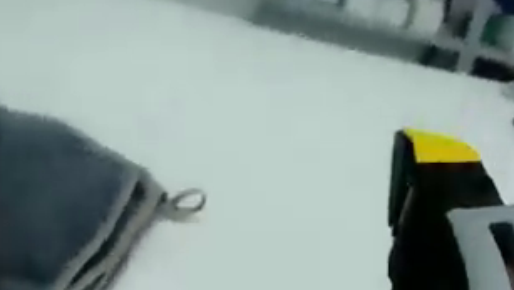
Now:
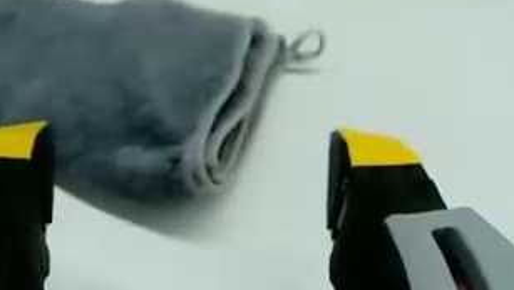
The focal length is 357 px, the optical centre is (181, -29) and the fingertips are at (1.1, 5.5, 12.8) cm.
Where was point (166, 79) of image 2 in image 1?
[48, 215]
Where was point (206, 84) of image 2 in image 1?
[81, 231]
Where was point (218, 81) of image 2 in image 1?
[92, 231]
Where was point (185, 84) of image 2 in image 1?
[63, 225]
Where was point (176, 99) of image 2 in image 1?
[52, 239]
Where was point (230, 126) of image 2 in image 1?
[88, 282]
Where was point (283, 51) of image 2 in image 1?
[163, 203]
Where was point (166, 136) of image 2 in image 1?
[36, 274]
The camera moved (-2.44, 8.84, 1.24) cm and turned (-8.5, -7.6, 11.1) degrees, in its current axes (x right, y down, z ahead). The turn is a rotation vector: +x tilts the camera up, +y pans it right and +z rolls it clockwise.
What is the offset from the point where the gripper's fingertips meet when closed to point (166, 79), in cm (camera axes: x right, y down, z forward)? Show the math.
Same point in image 1: (48, 215)
Lens distortion: too large to triangulate
Estimated depth ≈ 21.7 cm
Right of the camera ≈ -1.0 cm
Down from the camera ≈ 6.8 cm
Offset = (right, down, depth) - fingertips = (-1.0, 6.8, 21.7) - (1.1, 5.5, 12.8) = (-2.1, 1.3, 8.9) cm
If I closed now, would that point be between the fingertips? no
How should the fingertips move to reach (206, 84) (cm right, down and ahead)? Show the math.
Same point in image 1: (81, 231)
Lens distortion: too large to triangulate
Estimated depth ≈ 21.2 cm
Right of the camera ≈ 1.5 cm
Down from the camera ≈ 7.0 cm
Offset = (right, down, depth) - fingertips = (1.5, 7.0, 21.2) - (1.1, 5.5, 12.8) = (0.4, 1.5, 8.4) cm
If I closed now, would that point be between the fingertips? no
